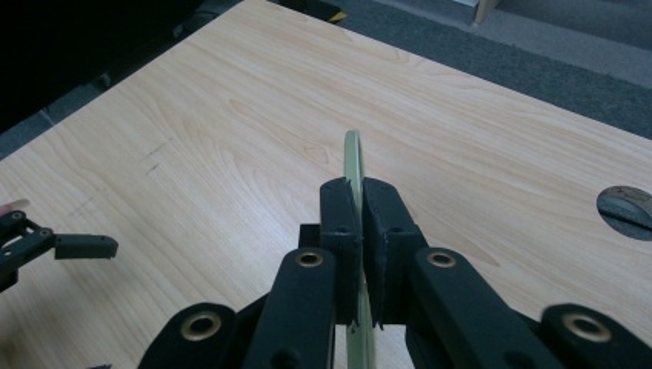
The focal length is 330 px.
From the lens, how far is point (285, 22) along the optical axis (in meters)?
0.47

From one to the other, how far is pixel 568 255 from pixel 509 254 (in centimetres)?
4.2

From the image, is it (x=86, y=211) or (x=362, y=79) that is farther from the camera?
(x=362, y=79)

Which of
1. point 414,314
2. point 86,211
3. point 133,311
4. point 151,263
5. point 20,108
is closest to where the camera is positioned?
point 414,314

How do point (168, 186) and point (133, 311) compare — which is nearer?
point (133, 311)

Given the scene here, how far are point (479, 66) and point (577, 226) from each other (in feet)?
3.77

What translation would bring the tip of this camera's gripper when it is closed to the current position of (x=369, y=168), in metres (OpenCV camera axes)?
(0.034, -0.024, 0.207)

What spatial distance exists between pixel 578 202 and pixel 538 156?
5.2cm

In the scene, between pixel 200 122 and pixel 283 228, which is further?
pixel 200 122

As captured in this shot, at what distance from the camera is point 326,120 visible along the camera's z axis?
359mm

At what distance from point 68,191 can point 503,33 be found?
1520 mm

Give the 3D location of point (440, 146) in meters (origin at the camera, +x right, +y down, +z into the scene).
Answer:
(0.112, -0.037, 0.323)

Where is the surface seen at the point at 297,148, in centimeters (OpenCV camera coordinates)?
(-2.8, -3.8, 34.2)

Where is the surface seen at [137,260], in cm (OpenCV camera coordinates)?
(-16.6, 6.7, 29.4)

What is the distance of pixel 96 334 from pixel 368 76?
0.36 meters

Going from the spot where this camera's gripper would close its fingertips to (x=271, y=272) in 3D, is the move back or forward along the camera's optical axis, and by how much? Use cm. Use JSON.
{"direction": "forward", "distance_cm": 16.0}

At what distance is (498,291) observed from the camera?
24.5cm

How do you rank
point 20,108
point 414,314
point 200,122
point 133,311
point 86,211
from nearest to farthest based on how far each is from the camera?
point 414,314
point 133,311
point 86,211
point 200,122
point 20,108

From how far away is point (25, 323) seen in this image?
275mm

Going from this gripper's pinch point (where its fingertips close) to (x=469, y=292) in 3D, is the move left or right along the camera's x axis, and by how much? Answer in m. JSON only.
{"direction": "right", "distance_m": 0.018}

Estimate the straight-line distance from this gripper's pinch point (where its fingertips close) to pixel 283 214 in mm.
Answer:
195

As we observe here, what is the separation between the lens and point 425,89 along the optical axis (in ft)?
1.21

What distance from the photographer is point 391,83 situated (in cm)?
37.9

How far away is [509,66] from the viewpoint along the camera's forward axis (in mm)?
1221

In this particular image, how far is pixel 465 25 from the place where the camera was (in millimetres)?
1381

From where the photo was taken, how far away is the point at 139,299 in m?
0.27

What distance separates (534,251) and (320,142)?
211 millimetres
